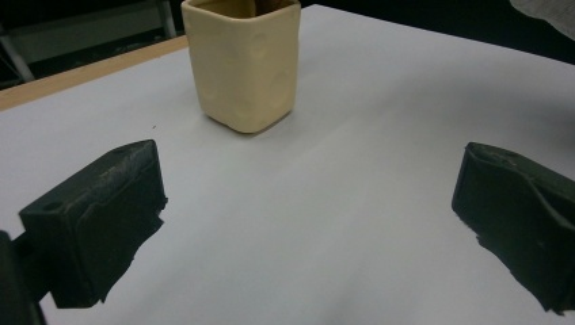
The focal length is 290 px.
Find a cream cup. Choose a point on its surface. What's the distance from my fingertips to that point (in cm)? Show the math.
Where the fingertips would meet: at (314, 179), depth ≈ 11.2 cm
Cream cup: at (244, 61), depth ≈ 23.5 cm
Ahead = object depth - fingertip depth = 23.5 - 11.2 = 12.3 cm
Right of the fingertips ≈ -4.4 cm
Down from the fingertips ≈ -8.7 cm
Total distance = √(ahead² + right² + down²) = √(12.3² + (-4.4)² + (-8.7)²) = 15.7 cm
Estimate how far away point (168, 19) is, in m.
1.68
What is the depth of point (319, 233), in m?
0.21
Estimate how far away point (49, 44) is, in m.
1.42
